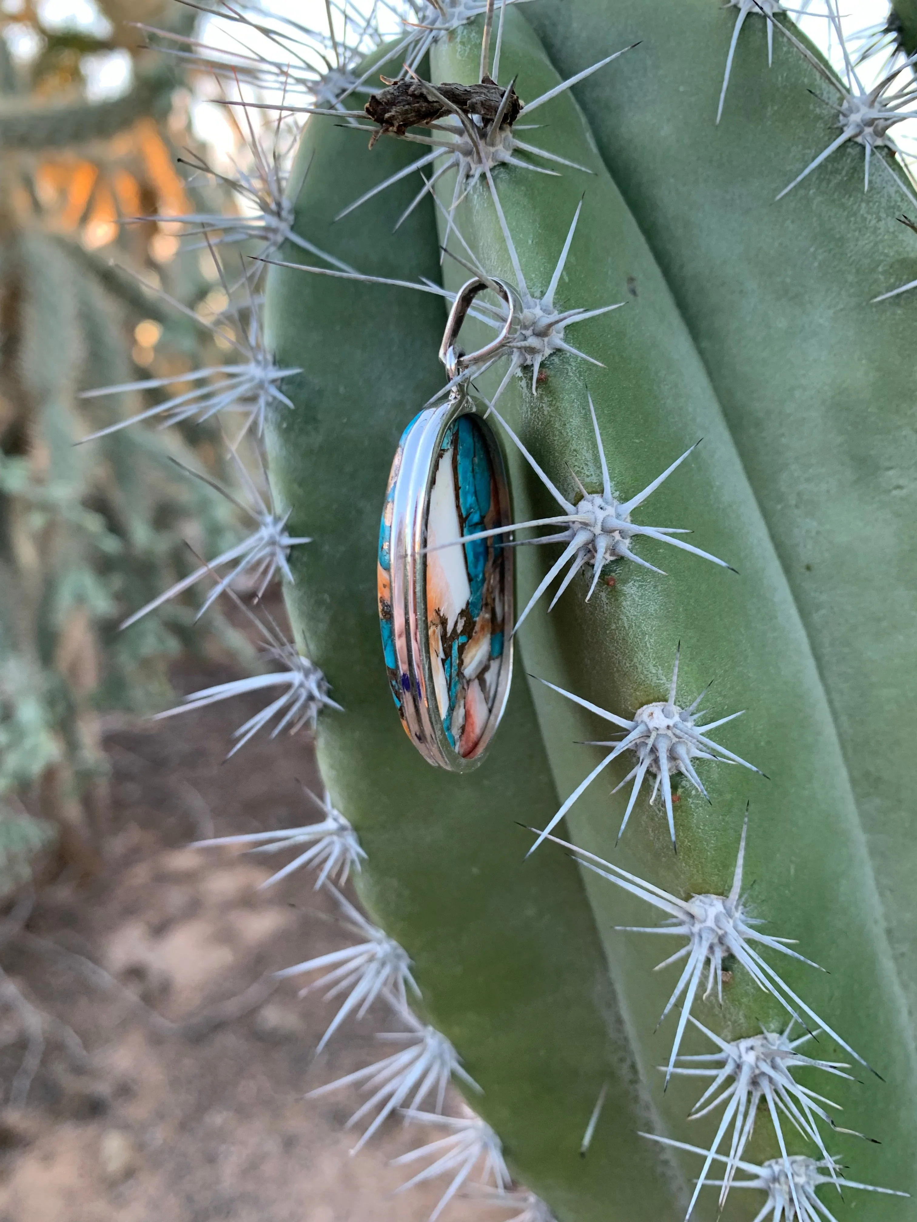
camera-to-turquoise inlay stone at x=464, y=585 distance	13.2 centimetres
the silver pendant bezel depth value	12.3 centimetres
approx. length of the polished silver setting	5.1 centimetres
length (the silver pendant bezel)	3.7 centimetres
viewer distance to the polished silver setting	12.3 centimetres
